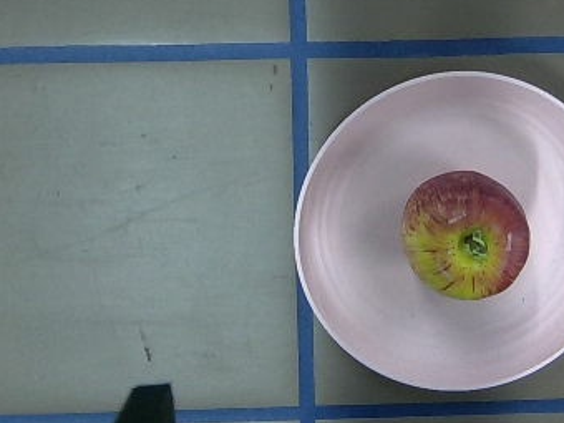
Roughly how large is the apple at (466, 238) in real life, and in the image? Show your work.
True size ≈ 7.1 cm
Opposite edges: (445, 173), (486, 296)
Size in the image = √((486 - 445)² + (296 - 173)²) = 130 px
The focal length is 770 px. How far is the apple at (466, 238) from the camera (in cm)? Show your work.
Depth = focal length × true size / size in the image = 770 × 7.1 / 130 = 42.1 cm
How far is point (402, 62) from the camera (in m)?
0.470
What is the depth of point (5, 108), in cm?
47.0
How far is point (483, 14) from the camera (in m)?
0.466
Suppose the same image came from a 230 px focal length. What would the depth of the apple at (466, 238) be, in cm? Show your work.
Depth = focal length × true size / size in the image = 230 × 7.1 / 130 = 12.6 cm
